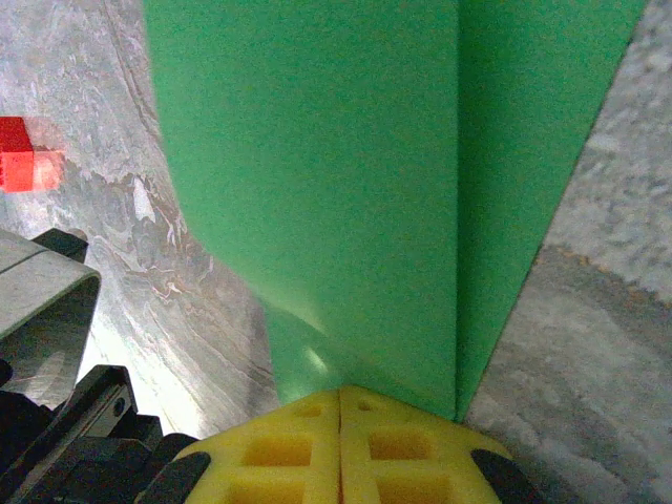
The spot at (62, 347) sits 8.5 cm from the camera.
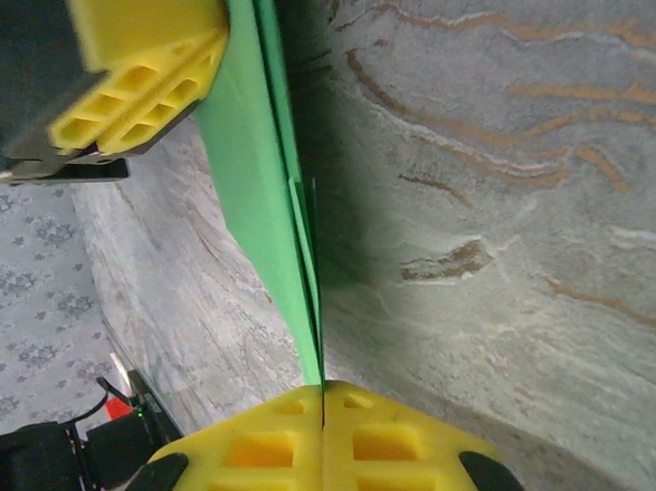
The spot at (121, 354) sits 59.6 cm from the camera.
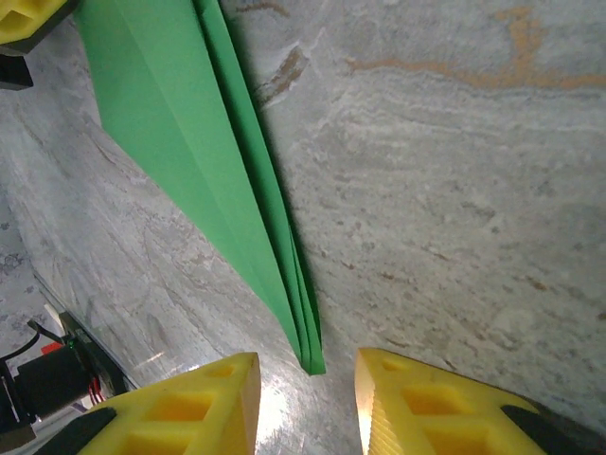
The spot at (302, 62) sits 7.9 cm from the camera.
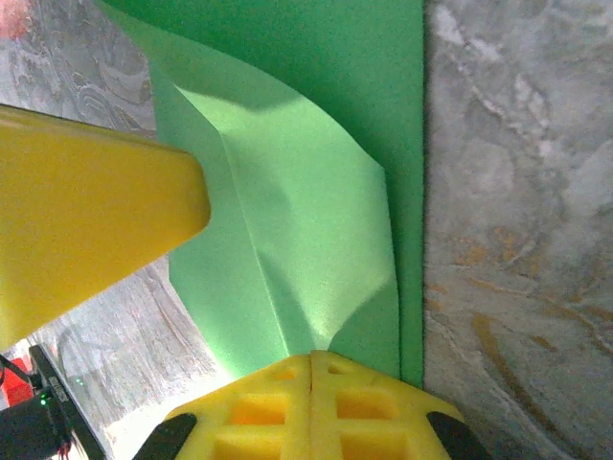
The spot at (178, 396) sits 16.6 cm from the camera.
